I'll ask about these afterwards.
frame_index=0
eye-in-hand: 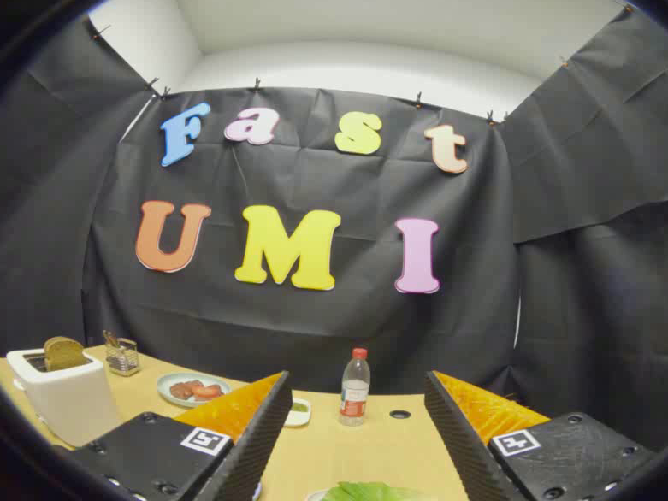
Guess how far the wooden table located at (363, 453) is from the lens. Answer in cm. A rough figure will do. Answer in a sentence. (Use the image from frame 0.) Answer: The camera's distance to the wooden table located at (363, 453) comes out to 38 centimeters.
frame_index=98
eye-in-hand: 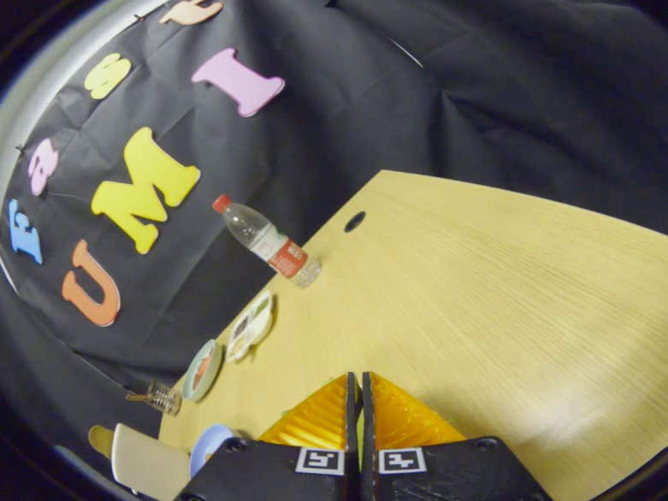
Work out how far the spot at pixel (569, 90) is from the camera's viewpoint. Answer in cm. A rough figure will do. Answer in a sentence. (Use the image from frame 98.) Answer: The camera's distance to the spot at pixel (569, 90) comes out to 30 centimeters.
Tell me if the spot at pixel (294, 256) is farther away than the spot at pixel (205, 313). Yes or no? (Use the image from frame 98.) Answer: no
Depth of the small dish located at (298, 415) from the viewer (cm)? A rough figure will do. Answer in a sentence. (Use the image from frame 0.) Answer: The distance between the lens and the small dish located at (298, 415) is 53 centimeters.
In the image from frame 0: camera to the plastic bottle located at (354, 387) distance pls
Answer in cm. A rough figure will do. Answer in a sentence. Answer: From where the picture was taken, the plastic bottle located at (354, 387) is about 53 centimeters away.
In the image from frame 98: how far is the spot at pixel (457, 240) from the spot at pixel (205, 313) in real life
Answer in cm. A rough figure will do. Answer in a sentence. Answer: The actual distance between the spot at pixel (205, 313) and the spot at pixel (457, 240) is close to 86 centimeters.
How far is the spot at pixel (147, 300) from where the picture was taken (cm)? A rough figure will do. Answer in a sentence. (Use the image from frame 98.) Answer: The spot at pixel (147, 300) sits 80 centimeters from the camera.
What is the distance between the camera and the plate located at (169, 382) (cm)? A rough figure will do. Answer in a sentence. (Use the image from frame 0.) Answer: From where the picture was taken, the plate located at (169, 382) is about 57 centimeters away.
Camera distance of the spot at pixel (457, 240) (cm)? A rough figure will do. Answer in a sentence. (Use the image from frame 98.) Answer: The spot at pixel (457, 240) appears at a camera distance of 28 centimeters.
